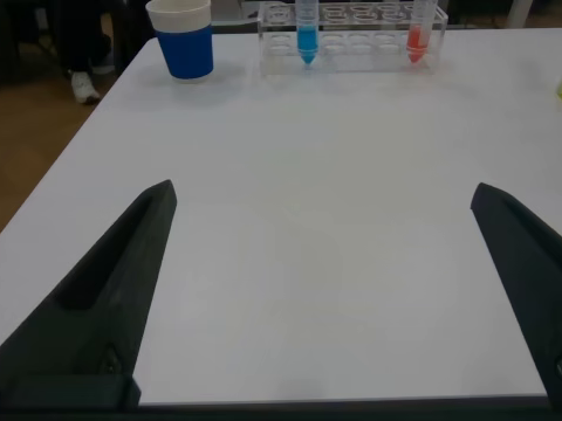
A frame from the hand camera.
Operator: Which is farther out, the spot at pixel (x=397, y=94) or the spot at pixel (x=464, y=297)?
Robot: The spot at pixel (x=397, y=94).
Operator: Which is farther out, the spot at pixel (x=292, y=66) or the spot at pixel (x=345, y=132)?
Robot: The spot at pixel (x=292, y=66).
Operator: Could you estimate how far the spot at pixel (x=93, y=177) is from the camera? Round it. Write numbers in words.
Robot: Thirty-six centimetres.
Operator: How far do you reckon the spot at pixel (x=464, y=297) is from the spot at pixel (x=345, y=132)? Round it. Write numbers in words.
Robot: Twenty-two centimetres.
